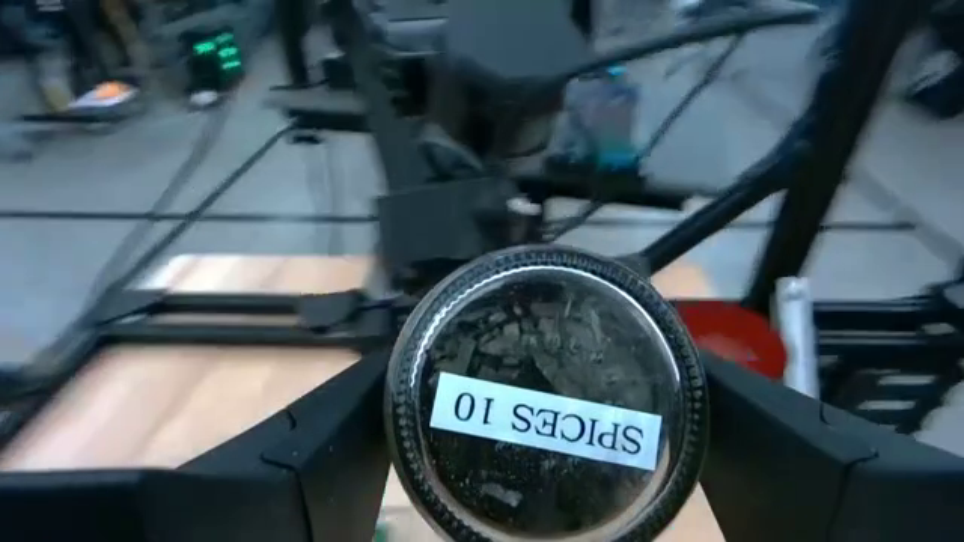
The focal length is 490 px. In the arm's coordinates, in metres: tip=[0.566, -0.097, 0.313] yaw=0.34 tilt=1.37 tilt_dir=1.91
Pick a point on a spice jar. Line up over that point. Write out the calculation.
Spice jar: at (543, 399)
Where the gripper would land: (531, 360)
Error right in the picture ~ -0.001 m
Error up in the picture ~ -0.023 m
Picture right, in the arm's axes = (cos(yaw), sin(yaw)) = (cos(0.34), sin(0.34)) = (0.943, 0.333)
Picture up, in the arm's axes = (-sin(yaw), cos(yaw)) = (-0.333, 0.943)
Move = error right * picture right + error up * picture up = -0.001 * (0.943, 0.333) + (-0.023) * (-0.333, 0.943) = (0.007, -0.022) m
Target = tip + move = (0.566, -0.097) + (0.007, -0.022) = (0.573, -0.119) m
Distance to move = sqrt(0.007**2 + (-0.022)**2) = 0.023 m
Lined up to begin with (within 0.02 m)? 0.023 >= 0.02, so no
